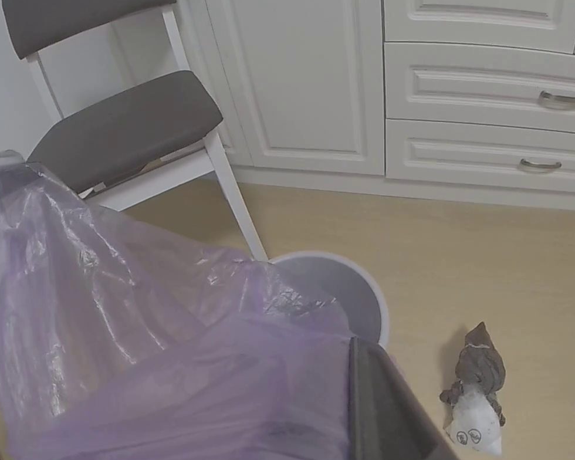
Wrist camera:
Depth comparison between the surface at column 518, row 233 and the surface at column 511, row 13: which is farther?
surface at column 518, row 233

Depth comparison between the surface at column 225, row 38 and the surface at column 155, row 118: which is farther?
surface at column 225, row 38

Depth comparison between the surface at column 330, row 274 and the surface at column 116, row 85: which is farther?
surface at column 116, row 85

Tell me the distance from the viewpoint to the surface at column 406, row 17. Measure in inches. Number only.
18.2

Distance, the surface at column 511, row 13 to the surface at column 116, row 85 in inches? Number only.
43.6

